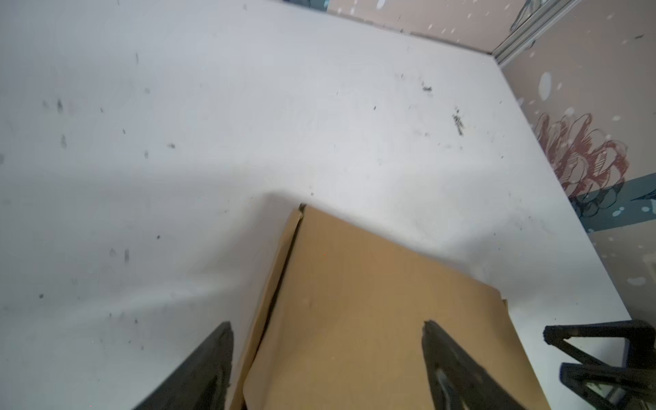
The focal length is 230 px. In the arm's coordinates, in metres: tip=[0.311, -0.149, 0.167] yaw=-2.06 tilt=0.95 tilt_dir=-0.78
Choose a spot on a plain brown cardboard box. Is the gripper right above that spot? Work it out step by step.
Plain brown cardboard box: pixel (354, 302)
Spot straight below the gripper: (282, 324)
Error right in the image ≈ 0.062 m
Error up in the image ≈ 0.014 m
Image right, in the arm's axes = (cos(yaw), sin(yaw)) = (cos(-2.06), sin(-2.06)) = (-0.470, -0.883)
Image up, in the arm's axes = (-sin(yaw), cos(yaw)) = (0.883, -0.470)
Move = error right × image right + error up × image up = 0.062 × (-0.470, -0.883) + 0.014 × (0.883, -0.470) = (-0.017, -0.061) m
Goal = tip + move = (0.311, -0.149) + (-0.017, -0.061) = (0.294, -0.210) m
Distance to move = √((-0.017)² + (-0.061)²) = 0.063 m
Lined up (within 0.02 m)? 0.063 ≥ 0.02, so no
